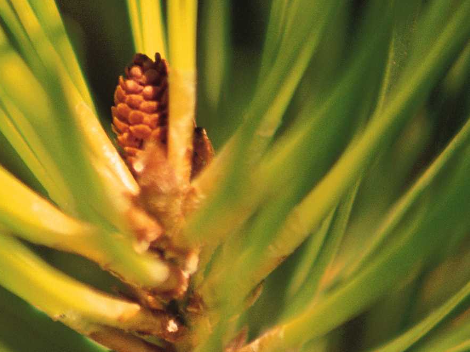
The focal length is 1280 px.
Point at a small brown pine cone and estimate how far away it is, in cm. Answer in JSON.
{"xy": [141, 106], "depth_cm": 12.9}
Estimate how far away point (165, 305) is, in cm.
13.1
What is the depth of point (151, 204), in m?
0.128
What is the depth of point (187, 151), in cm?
13.3
